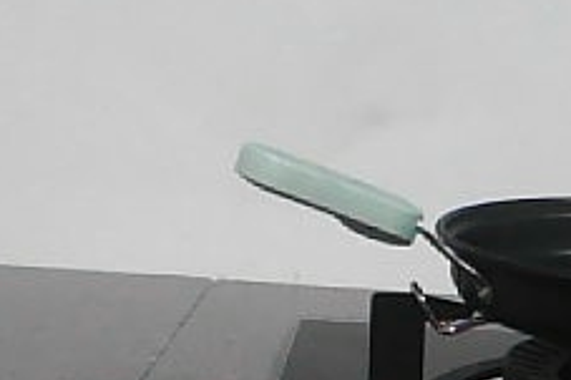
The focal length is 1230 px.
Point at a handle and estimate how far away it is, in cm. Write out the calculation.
Pixel: (363, 207)
Endpoints: (241, 155), (416, 231)
Size in the image = sqrt((416 - 241)^2 + (231 - 155)^2) = 191 px
Actual size: about 6.1 cm
Distance from the camera = focal length * actual size / size in the image = 1230 * 6.1 / 191 = 39.3 cm
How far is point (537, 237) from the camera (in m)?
0.525
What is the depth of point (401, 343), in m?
0.450
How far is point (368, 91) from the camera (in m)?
0.711
